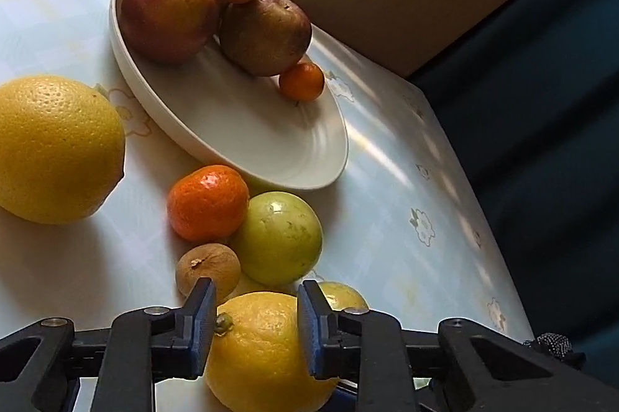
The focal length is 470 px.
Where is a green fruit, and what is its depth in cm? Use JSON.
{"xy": [278, 238], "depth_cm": 22.1}
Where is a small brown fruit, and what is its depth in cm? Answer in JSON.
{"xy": [212, 260], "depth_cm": 19.8}
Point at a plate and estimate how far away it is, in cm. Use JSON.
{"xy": [226, 115], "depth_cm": 29.6}
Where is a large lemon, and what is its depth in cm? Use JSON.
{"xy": [43, 140], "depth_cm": 14.0}
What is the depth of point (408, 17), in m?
0.587
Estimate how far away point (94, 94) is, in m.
0.161
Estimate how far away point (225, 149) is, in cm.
27.6
